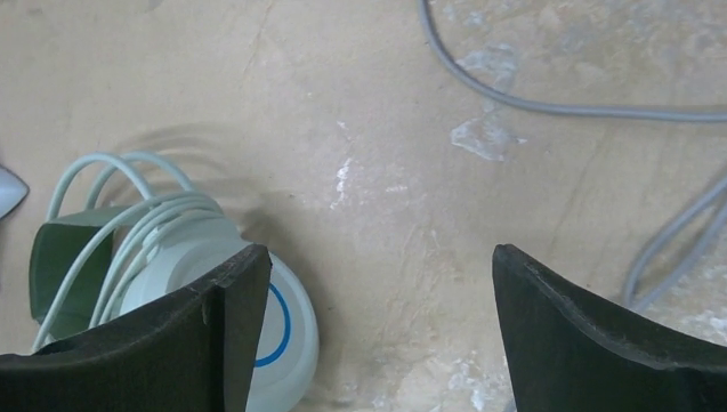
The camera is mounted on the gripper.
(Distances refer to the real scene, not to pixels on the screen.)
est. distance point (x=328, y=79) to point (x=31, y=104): 0.268 m
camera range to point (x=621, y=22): 0.219 m
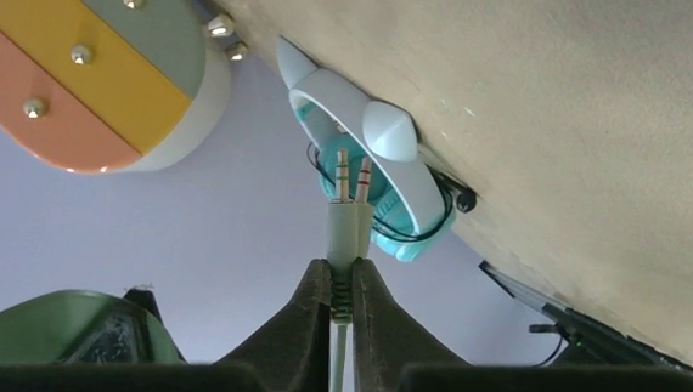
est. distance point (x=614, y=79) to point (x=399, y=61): 0.138 m
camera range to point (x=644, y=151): 0.155 m
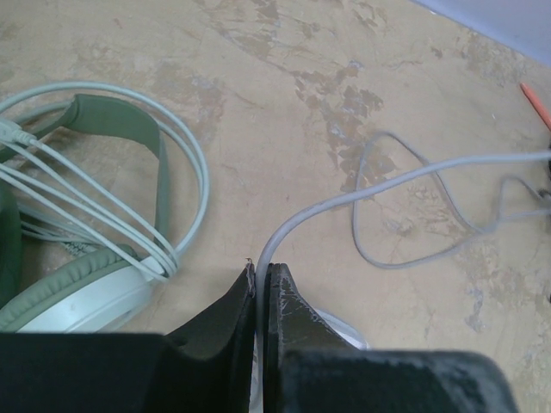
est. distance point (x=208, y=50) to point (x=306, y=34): 0.128 m
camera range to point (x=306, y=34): 0.451 m
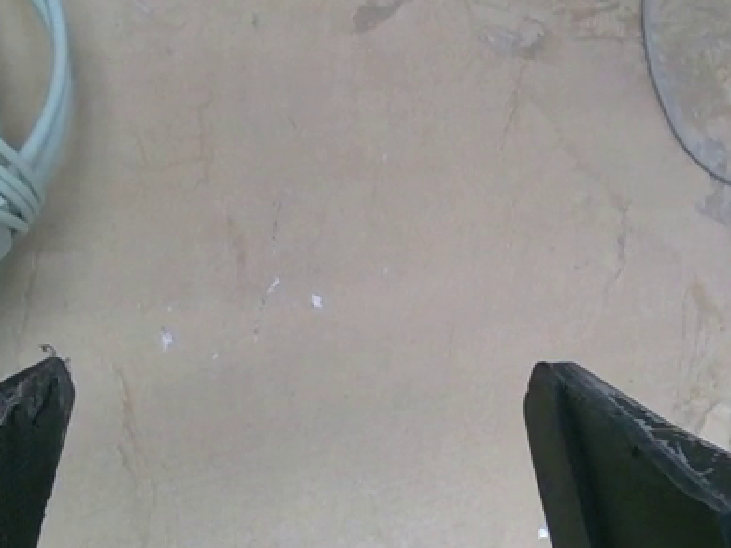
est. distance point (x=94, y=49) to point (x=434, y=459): 0.244 m
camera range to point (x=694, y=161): 0.489 m
